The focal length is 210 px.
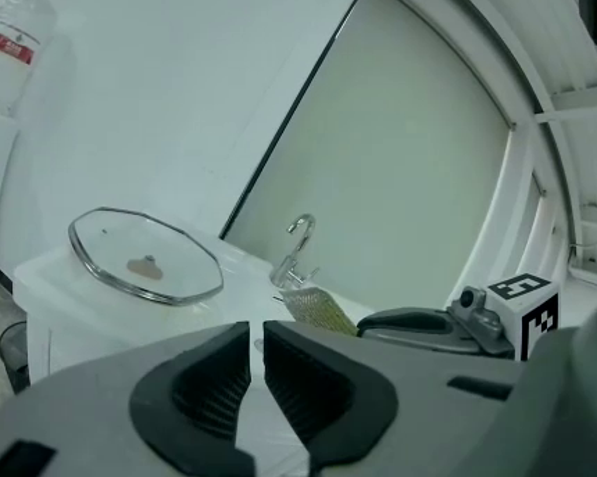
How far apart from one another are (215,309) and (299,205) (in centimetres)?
61.1

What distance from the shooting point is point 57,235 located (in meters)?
0.490

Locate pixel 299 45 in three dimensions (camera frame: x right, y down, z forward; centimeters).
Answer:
(3.9, -71.2, 60.6)

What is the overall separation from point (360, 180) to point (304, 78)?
0.511m

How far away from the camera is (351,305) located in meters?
0.977

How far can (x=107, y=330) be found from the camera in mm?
182

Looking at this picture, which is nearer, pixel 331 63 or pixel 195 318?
pixel 195 318

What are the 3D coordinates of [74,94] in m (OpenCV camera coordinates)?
(-0.815, -0.544, 0.395)

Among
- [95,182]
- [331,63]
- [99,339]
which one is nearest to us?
[99,339]

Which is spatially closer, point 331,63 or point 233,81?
point 233,81

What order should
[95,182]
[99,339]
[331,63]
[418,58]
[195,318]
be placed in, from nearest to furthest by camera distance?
[99,339], [195,318], [95,182], [331,63], [418,58]

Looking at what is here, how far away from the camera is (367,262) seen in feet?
3.524

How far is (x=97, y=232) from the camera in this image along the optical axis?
0.934 feet

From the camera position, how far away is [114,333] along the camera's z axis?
0.187 meters

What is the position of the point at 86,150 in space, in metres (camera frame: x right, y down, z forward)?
(-0.741, -0.311, 0.470)

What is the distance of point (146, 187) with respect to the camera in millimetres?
569

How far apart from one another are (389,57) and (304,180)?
85.9cm

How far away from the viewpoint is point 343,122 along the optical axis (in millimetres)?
889

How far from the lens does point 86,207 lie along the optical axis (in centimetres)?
51.2

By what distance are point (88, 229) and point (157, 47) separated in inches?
28.35

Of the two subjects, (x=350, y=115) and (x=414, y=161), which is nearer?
(x=350, y=115)

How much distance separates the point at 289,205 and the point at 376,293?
27.12 inches

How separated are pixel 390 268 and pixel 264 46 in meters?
1.178
